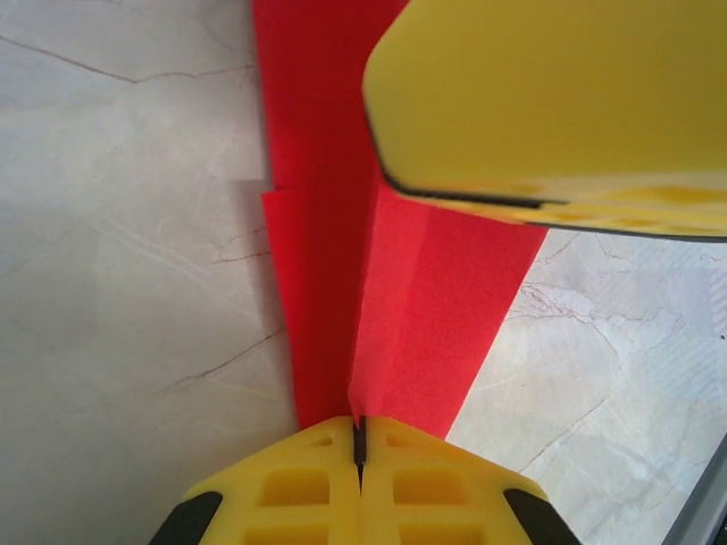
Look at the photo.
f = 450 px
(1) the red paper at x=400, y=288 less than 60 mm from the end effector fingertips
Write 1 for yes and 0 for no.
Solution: 1
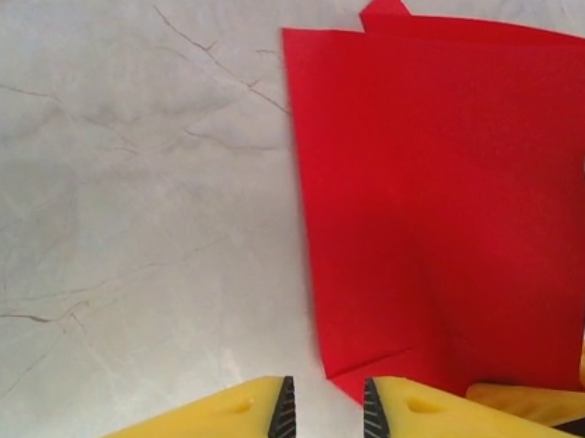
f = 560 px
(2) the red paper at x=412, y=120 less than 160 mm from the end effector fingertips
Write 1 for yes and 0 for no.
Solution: 1
